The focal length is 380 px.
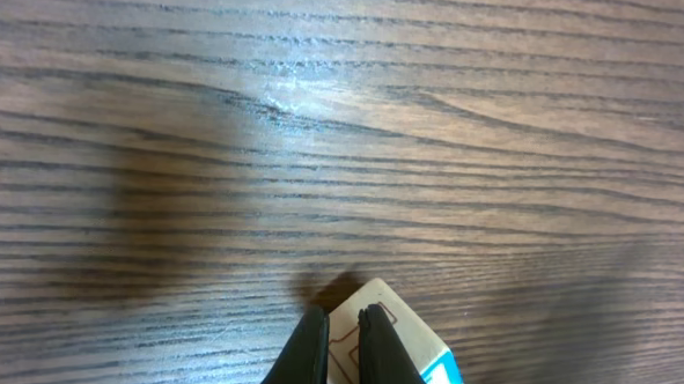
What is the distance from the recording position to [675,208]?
18.2 centimetres

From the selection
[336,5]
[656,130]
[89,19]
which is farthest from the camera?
[656,130]

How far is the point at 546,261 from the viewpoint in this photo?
0.158 meters

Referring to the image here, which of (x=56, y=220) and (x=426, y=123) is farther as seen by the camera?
(x=426, y=123)

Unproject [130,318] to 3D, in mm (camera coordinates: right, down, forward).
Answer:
(-61, 36, 107)

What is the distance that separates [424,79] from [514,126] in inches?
1.69

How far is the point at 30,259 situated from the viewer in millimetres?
97

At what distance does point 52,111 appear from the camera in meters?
0.095

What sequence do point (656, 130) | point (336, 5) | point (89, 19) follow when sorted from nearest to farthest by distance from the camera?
point (89, 19) < point (336, 5) < point (656, 130)

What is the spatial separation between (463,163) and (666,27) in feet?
0.386

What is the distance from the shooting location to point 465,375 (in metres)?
0.151

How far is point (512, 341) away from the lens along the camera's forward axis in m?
0.157

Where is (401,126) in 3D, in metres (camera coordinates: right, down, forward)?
(0.020, -0.022, 0.127)

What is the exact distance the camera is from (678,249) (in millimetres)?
187

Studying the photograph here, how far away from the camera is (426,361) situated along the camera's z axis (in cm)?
9.0

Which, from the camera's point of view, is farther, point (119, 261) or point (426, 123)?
point (426, 123)

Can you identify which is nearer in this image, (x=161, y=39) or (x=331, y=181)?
(x=161, y=39)

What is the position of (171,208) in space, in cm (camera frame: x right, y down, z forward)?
(-4.9, 0.5, 10.7)

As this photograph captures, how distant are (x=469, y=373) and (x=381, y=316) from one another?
9.1 cm

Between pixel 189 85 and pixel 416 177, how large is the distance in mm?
78

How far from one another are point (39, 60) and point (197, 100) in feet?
0.123

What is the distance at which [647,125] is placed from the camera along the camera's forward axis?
0.168 meters

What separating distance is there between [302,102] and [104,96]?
5.3 centimetres
